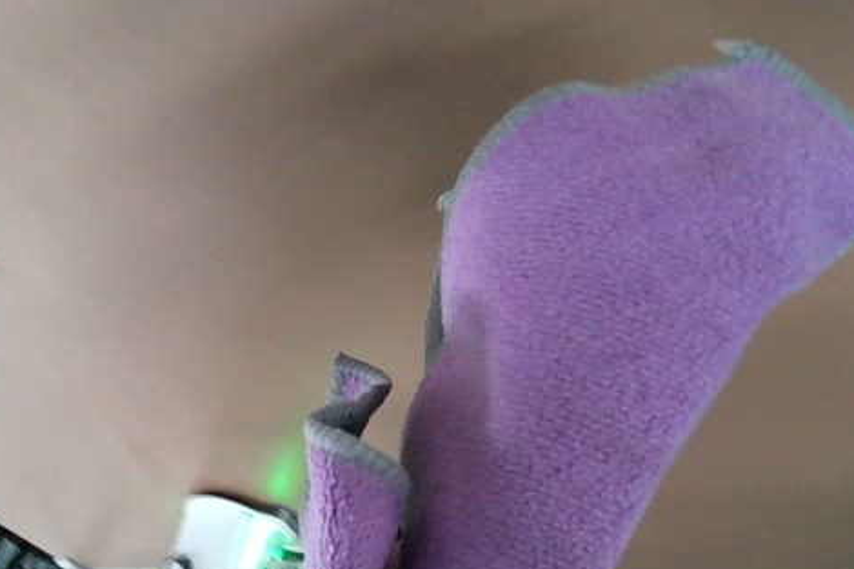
is the towel thinner than 20 cm across
(Y/N)
Y
For this image, determine the depth of the towel.
Roughly 15.9 cm
